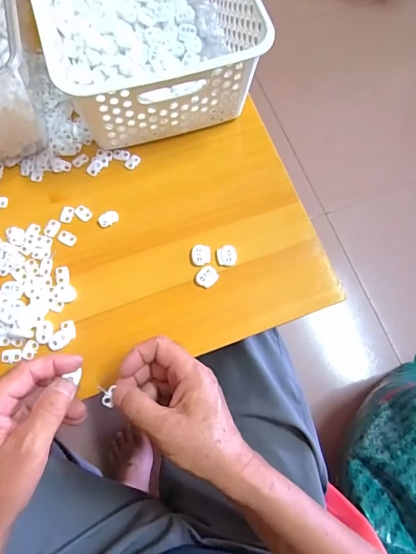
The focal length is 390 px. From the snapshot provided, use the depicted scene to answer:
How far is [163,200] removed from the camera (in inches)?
17.06

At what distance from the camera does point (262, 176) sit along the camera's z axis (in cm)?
43.1

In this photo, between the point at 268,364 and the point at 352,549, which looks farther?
the point at 268,364

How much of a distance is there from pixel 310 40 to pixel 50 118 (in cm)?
119.6

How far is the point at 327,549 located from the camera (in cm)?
29.2

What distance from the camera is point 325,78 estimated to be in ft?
4.417

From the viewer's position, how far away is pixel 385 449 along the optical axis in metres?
0.624

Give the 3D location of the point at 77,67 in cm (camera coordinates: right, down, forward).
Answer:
(-14.2, -22.9, 42.5)

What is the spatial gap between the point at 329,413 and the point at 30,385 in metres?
0.727

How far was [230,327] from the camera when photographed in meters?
0.398

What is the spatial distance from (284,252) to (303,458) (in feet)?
0.760

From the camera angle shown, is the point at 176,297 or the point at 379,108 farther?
the point at 379,108

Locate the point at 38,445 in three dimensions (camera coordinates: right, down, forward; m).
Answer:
(-0.124, 0.123, 0.284)

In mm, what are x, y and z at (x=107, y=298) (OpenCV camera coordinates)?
(-103, 22, 401)

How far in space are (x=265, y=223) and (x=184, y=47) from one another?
0.219 metres

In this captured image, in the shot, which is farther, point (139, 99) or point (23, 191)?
point (23, 191)

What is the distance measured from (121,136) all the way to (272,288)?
0.757 ft

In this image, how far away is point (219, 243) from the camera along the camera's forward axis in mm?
420

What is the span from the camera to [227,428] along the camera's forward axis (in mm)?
316

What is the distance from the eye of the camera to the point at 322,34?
1.297 metres

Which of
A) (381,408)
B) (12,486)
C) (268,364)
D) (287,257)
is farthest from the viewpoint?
(381,408)

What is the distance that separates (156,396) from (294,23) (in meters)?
1.394

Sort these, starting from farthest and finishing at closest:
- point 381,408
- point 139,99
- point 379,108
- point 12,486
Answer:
point 379,108 → point 381,408 → point 139,99 → point 12,486
